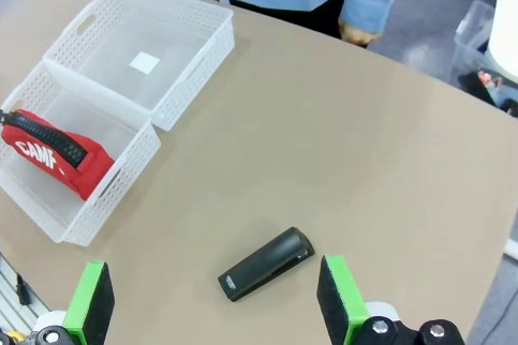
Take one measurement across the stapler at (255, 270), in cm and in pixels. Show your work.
Physical size ≈ 11.5 cm
Endpoints: (223, 291), (306, 238)
Size in the image = sqrt((306 - 223)^2 + (291 - 238)^2) = 98 px
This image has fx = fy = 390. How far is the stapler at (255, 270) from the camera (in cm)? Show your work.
Depth = focal length * physical size / size in the image = 390 * 11.5 / 98 = 45.8 cm
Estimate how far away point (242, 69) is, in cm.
61.4
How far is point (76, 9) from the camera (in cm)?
81.7
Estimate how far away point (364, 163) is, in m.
0.497
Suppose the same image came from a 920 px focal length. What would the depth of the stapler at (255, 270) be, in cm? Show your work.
Depth = focal length * physical size / size in the image = 920 * 11.5 / 98 = 108.0 cm
